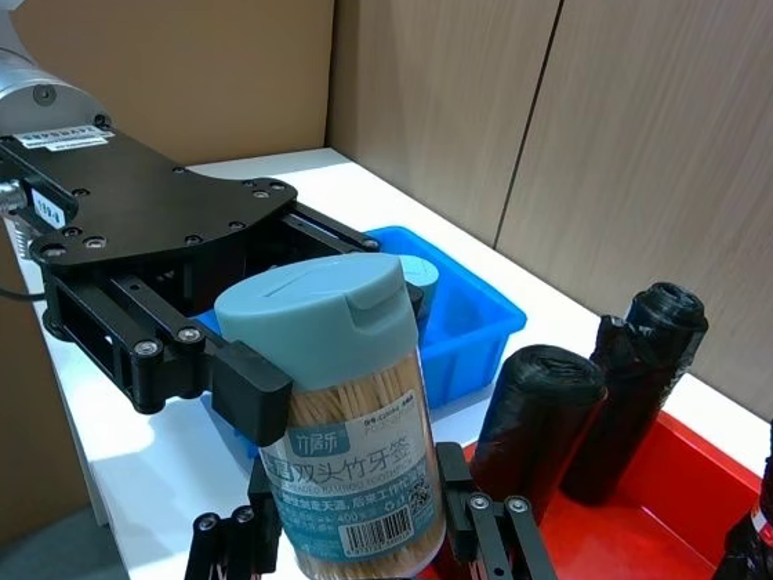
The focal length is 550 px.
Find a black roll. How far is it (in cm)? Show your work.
Location: (550, 390)
Endpoints: (490, 403), (574, 447)
Size in the image = √((574 - 490)² + (447 - 403)²) = 95 px
True size ≈ 4.1 cm
Distance from the camera = focal length × true size / size in the image = 550 × 4.1 / 95 = 23.7 cm
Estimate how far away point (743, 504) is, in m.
0.321
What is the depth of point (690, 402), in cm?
48.1
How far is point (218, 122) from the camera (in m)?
0.792
